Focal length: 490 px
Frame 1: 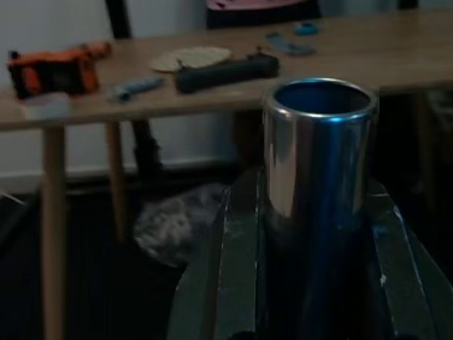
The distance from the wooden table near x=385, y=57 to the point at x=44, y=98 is 63.5 centimetres.
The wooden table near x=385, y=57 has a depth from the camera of 90.4 centimetres.
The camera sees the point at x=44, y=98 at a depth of 89.1 centimetres.
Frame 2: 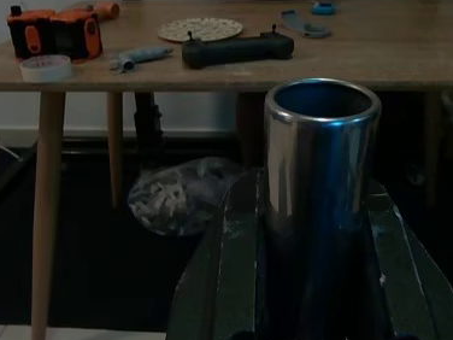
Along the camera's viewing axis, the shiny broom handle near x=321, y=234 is 7.5 centimetres out.
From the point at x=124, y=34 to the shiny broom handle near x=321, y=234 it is 100.4 centimetres.
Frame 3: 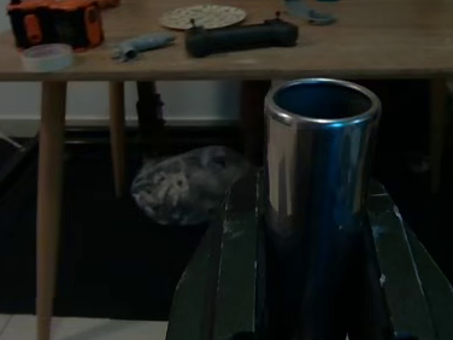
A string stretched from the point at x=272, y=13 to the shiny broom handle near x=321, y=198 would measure 99.1 centimetres.
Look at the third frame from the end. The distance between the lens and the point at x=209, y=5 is 136.4 centimetres.
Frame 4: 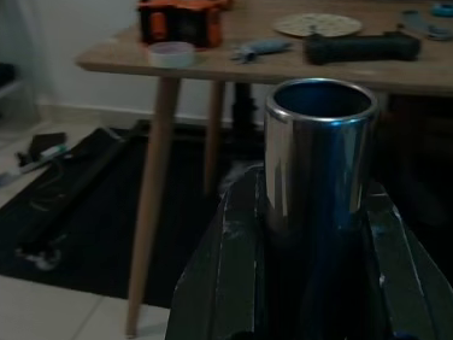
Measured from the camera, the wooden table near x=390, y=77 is 74.2 centimetres away.
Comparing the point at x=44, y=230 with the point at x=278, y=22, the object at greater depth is the point at x=44, y=230.
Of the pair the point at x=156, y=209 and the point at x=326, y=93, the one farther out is the point at x=156, y=209.
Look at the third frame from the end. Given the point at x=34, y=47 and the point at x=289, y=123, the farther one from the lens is the point at x=34, y=47.
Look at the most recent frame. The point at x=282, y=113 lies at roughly 6.8 centimetres from the camera.
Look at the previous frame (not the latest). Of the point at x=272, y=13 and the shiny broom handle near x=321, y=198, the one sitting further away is the point at x=272, y=13.
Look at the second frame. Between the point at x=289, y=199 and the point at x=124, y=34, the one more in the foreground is the point at x=289, y=199.
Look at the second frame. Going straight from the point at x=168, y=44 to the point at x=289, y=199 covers 91.3 centimetres.
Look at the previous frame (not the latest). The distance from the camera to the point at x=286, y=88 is 8.0 centimetres.
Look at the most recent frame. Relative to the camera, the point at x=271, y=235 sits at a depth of 7.9 centimetres.
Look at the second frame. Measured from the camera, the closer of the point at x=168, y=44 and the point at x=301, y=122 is the point at x=301, y=122.
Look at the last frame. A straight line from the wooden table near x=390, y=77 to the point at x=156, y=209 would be 54.4 centimetres long.
